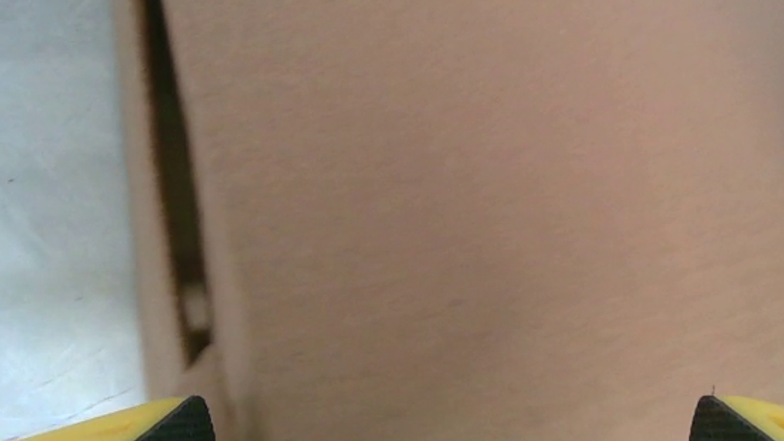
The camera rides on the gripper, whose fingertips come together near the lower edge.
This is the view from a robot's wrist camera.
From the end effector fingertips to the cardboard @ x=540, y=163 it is 97 mm.
